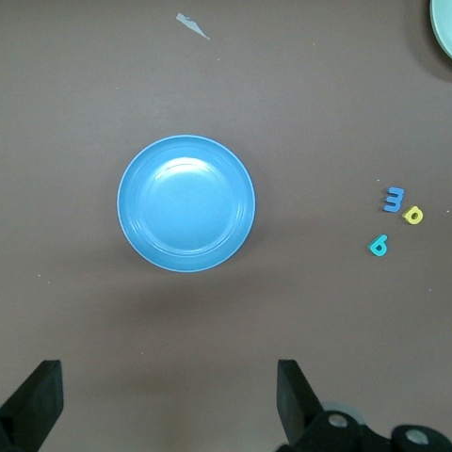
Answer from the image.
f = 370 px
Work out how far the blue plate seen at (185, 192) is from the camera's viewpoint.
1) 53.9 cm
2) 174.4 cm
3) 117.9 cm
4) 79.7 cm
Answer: 1)
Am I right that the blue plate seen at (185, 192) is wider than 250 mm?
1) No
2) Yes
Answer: 1)
